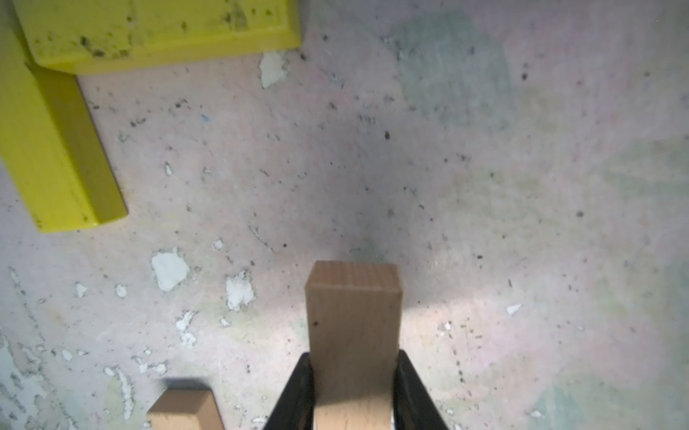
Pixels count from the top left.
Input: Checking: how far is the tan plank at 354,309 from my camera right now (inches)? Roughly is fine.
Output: 3 in
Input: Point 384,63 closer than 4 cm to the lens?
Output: No
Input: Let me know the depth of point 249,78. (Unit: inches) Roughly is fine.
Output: 4 in
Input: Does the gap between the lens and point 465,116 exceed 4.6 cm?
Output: Yes
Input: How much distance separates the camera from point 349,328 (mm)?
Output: 75 mm
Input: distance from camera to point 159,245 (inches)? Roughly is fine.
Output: 5 in
